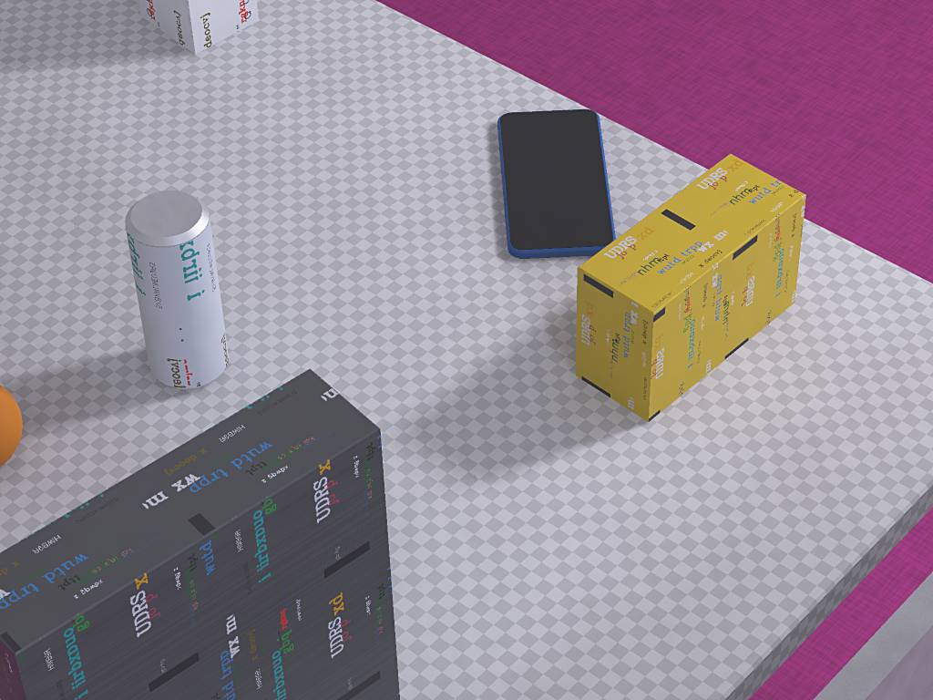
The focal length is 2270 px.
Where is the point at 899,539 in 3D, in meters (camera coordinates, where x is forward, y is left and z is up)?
(1.427, -0.273, -0.119)

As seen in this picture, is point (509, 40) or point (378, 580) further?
point (509, 40)

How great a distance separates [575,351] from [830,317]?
0.578 ft

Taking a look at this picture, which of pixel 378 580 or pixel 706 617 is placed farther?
pixel 706 617

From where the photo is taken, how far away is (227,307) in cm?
155.7

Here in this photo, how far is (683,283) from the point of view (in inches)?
55.89

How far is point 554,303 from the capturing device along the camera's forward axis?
1.552 meters

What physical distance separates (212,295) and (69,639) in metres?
0.479

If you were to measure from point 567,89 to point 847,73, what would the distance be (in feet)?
1.331

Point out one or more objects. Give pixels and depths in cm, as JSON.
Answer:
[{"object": "can", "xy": [178, 288], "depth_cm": 143.4}]

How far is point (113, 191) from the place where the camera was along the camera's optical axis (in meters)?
1.648

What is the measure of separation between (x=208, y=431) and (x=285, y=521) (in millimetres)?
58

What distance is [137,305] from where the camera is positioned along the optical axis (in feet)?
5.121

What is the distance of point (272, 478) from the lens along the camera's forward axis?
3.475 feet

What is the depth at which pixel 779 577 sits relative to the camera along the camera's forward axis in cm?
137.4

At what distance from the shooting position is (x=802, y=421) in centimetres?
146.7

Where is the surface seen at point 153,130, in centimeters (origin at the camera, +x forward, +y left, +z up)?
(169.8, 23.4, 16.4)

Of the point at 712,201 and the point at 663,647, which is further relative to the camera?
the point at 712,201
